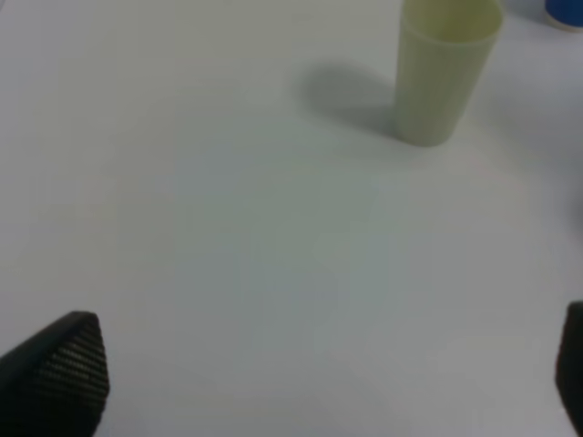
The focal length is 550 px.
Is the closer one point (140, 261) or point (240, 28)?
point (140, 261)

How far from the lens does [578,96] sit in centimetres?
50.4

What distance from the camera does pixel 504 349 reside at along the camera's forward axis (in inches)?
13.85

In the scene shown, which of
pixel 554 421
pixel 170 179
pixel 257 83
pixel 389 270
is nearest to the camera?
pixel 554 421

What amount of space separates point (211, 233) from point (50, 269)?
0.378 feet

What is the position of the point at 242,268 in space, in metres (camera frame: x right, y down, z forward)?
(-0.034, 0.038, 0.394)

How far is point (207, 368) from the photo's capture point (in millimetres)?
347

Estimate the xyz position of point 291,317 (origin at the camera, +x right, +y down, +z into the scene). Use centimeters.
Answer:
(0.0, 6.8, 36.8)

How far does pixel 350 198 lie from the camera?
1.420ft

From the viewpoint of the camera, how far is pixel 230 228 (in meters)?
0.416

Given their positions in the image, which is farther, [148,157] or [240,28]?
[240,28]

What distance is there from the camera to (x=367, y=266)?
39.3 cm

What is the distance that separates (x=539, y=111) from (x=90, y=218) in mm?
389

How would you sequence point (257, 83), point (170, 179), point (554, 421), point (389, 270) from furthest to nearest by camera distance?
point (257, 83)
point (170, 179)
point (389, 270)
point (554, 421)

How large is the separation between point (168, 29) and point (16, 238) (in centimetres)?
27.6

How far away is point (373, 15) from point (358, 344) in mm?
372

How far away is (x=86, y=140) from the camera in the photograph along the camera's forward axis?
0.479 meters

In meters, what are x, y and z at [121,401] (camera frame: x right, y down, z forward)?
(-0.101, 0.111, 0.334)

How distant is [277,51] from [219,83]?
7.2cm

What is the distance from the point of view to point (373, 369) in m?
0.344

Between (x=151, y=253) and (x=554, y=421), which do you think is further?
(x=151, y=253)

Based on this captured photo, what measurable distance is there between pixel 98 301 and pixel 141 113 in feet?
0.634

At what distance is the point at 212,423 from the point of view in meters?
0.325
